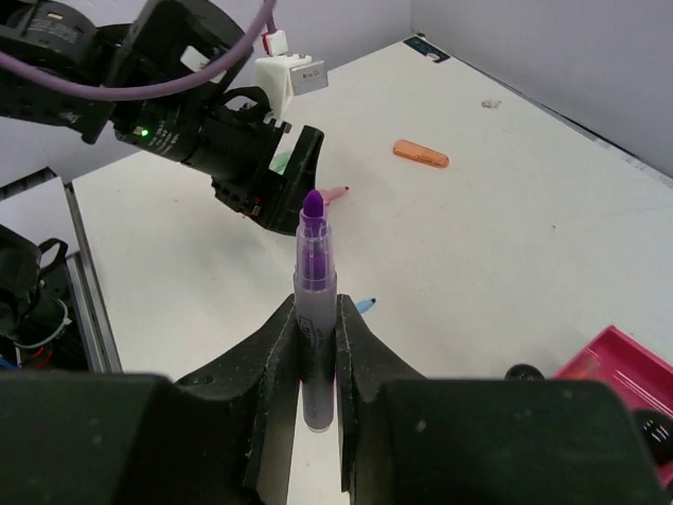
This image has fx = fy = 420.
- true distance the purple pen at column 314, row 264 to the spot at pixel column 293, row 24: 76.8 cm
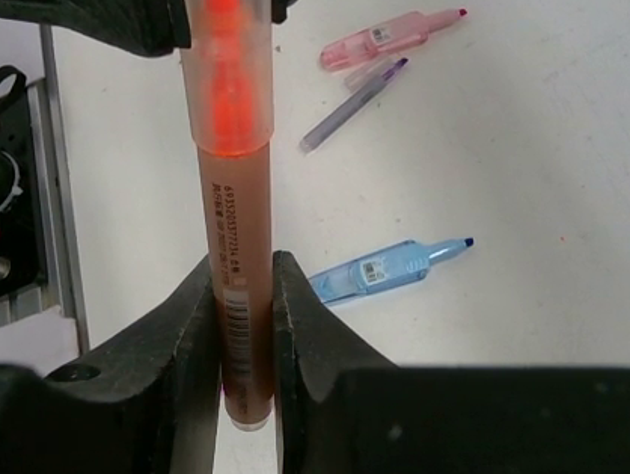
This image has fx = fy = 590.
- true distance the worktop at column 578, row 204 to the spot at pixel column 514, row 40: 13.7 cm
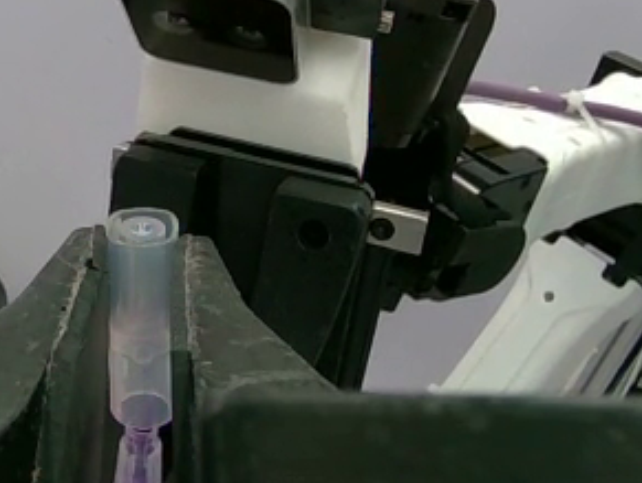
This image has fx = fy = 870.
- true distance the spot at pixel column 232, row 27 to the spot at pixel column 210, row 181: 3.9 cm
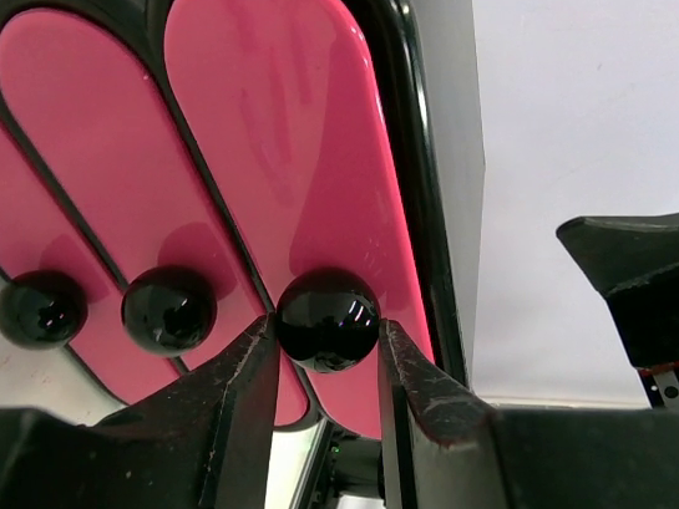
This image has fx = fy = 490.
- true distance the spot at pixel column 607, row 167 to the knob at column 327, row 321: 54.3 cm
